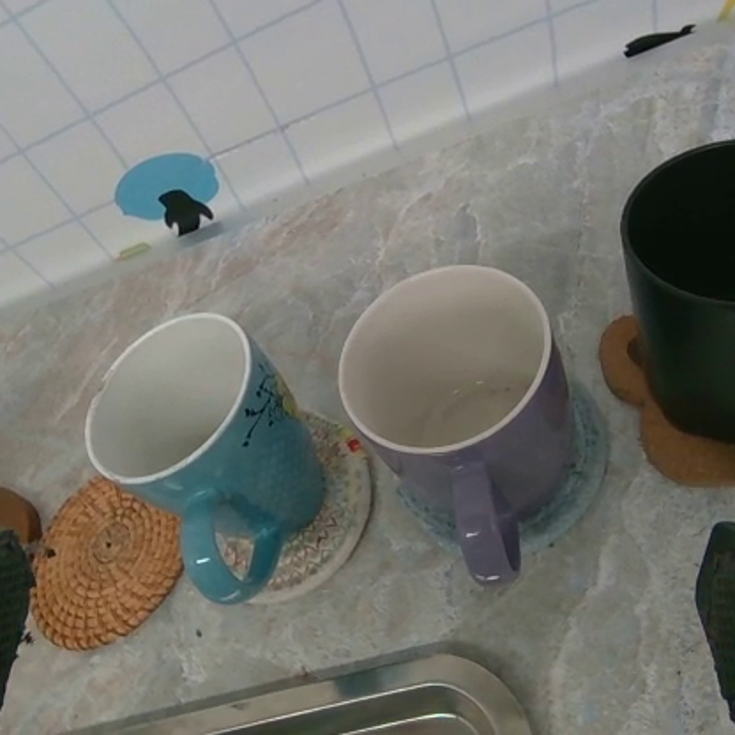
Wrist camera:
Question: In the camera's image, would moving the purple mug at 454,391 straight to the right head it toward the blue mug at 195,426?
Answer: no

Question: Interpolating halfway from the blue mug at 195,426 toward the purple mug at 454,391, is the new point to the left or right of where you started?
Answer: right

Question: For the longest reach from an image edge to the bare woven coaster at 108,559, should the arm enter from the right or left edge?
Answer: right

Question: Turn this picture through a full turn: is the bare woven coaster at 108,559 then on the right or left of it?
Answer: left

